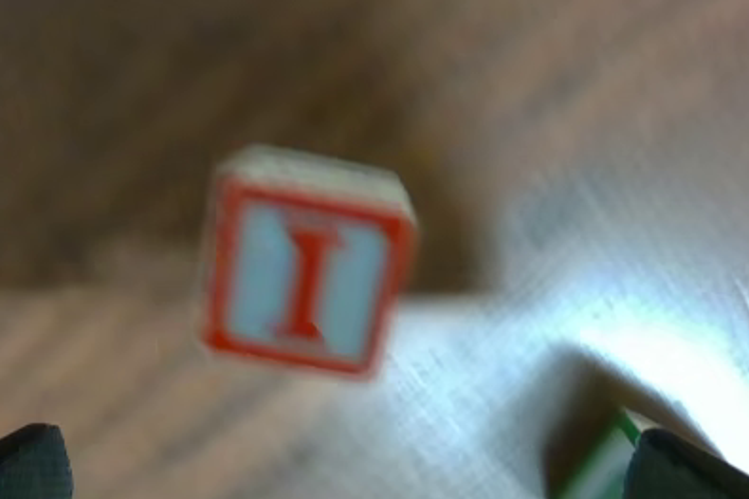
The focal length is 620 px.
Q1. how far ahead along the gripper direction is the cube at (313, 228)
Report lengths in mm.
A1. Around 14 mm

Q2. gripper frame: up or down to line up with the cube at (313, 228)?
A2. Up

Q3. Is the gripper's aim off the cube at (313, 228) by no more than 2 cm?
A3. Nope

